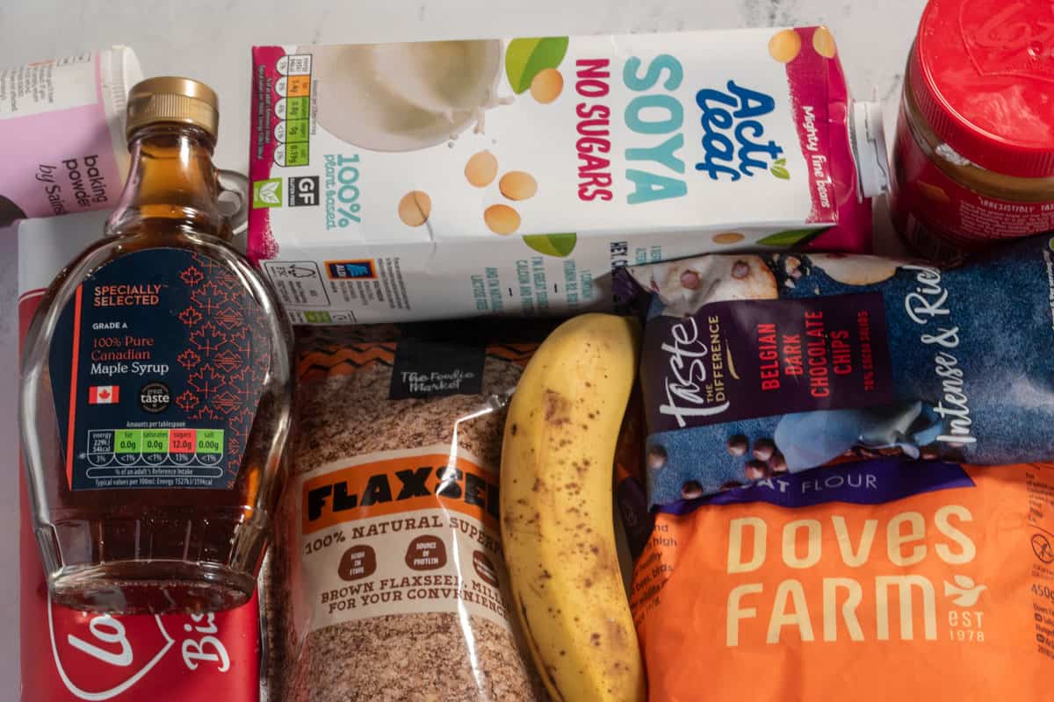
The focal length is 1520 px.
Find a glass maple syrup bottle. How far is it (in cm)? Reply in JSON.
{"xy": [159, 385], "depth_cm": 49.4}
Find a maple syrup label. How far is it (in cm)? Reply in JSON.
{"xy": [158, 373], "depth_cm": 49.5}
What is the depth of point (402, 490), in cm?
52.0
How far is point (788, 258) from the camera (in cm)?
52.1
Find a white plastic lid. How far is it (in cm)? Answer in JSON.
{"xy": [118, 94], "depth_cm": 53.0}
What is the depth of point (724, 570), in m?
0.502
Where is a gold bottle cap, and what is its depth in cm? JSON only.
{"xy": [173, 104], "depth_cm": 49.9}
